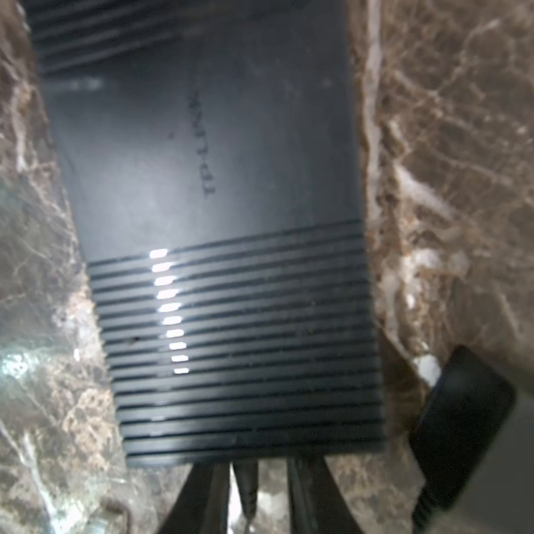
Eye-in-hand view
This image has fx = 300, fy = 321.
### What is the two-direction offset between the gripper axis and the small dark plug at (x=246, y=485)?
Left by 3 mm, then down by 2 mm.

### Range to the small dark plug at (x=246, y=485)?
A) 126 mm
B) 84 mm
C) 190 mm
B

